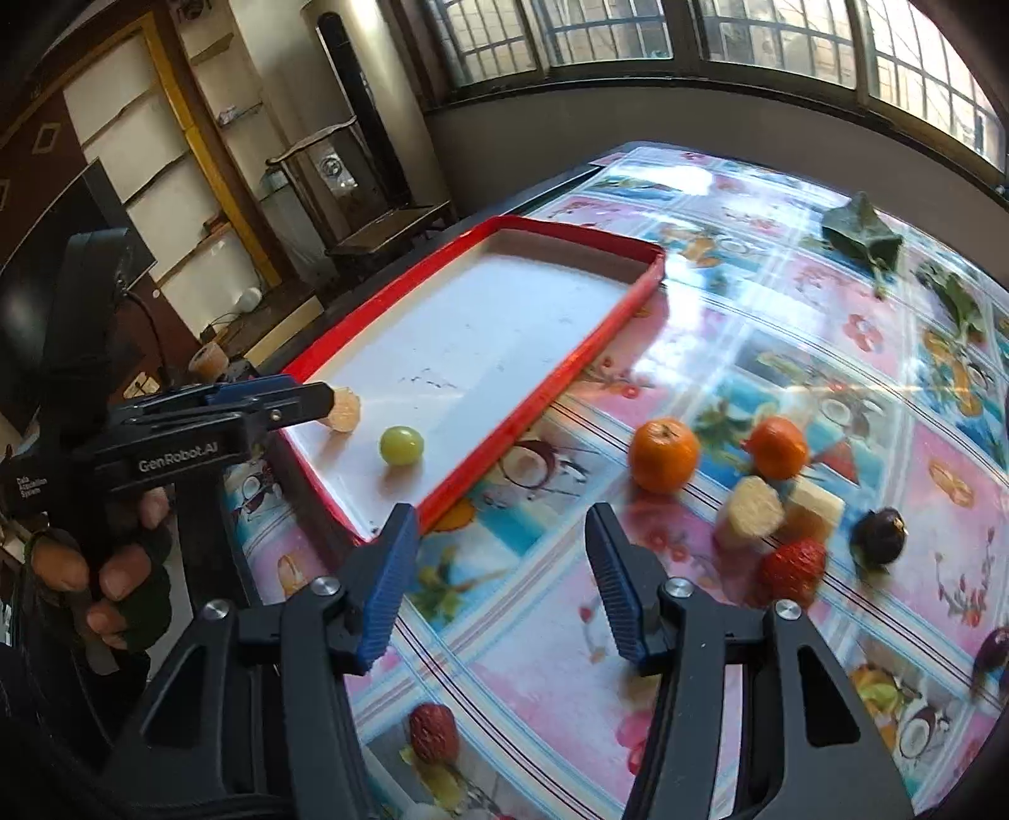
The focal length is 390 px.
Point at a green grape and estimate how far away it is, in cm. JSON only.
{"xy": [401, 445], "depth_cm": 21.2}
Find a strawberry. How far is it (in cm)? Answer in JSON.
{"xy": [432, 721], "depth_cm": 11.7}
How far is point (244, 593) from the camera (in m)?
0.187
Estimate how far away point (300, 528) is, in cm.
21.7
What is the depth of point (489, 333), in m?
0.285
